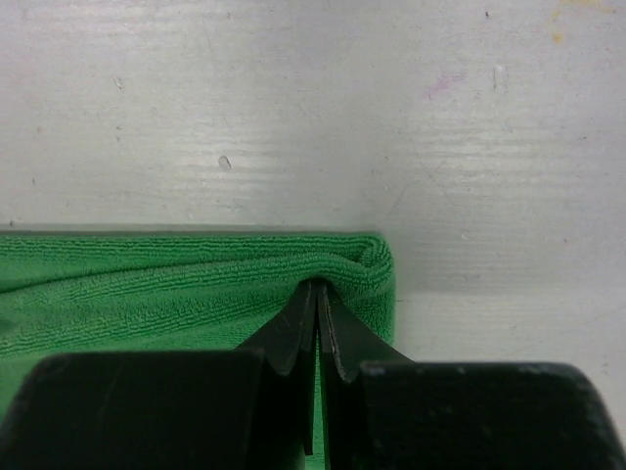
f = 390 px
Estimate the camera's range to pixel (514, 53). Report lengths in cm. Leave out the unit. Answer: 11
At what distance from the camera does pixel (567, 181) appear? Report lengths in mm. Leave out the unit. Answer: 123
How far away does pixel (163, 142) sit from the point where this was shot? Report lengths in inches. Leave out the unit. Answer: 5
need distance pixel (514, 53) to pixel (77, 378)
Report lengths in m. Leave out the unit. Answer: 0.12
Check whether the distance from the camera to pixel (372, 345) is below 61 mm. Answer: nope
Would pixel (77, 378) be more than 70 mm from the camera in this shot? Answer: nope
